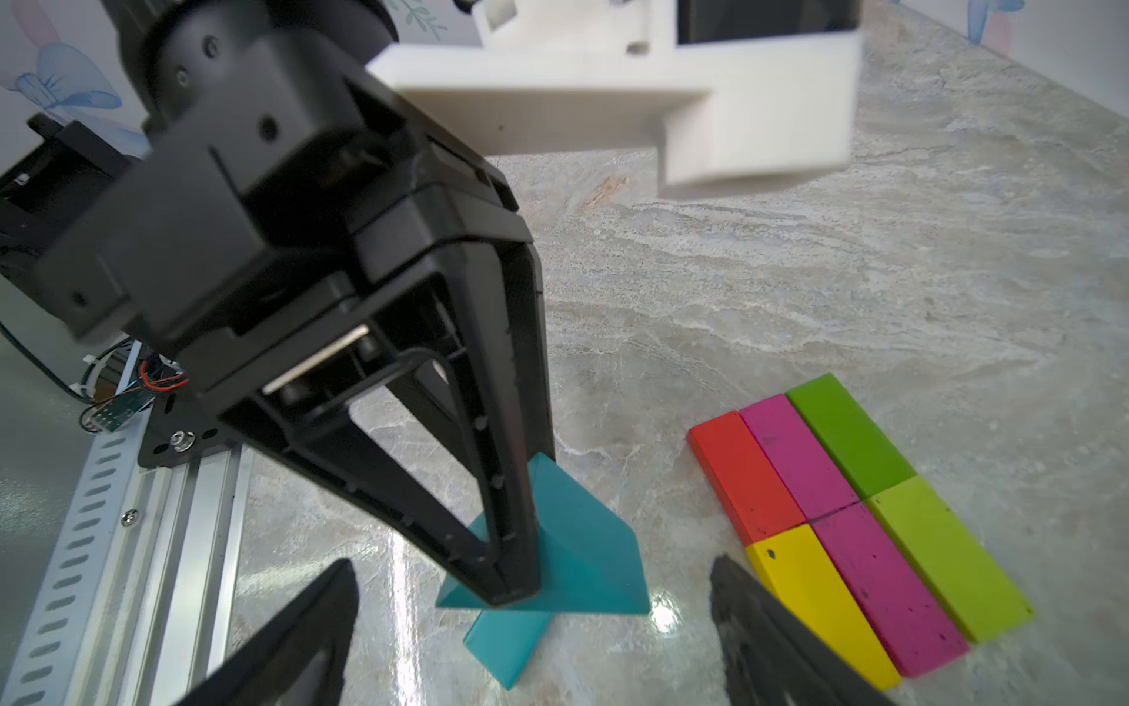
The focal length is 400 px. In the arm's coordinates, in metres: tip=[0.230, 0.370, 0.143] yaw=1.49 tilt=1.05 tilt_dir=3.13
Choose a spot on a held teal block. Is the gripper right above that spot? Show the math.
Held teal block: at (586, 549)
Going straight down, the gripper lands at: (542, 578)
Gap right in the image ≈ 0.010 m
Gap up in the image ≈ 0.007 m
Image right, in the arm's axes = (cos(yaw), sin(yaw)) = (cos(1.49), sin(1.49)) = (0.081, 0.997)
Image up, in the arm's axes = (-sin(yaw), cos(yaw)) = (-0.997, 0.081)
Move = gap right · image right + gap up · image up = 0.010 · (0.081, 0.997) + 0.007 · (-0.997, 0.081) = (-0.006, 0.011) m
Goal = tip + move = (0.230, 0.370) + (-0.006, 0.011) = (0.224, 0.381) m
Distance to move = √((-0.006)² + 0.011²) = 0.013 m
Lined up (within 0.02 m)? 0.013 < 0.02, so yes
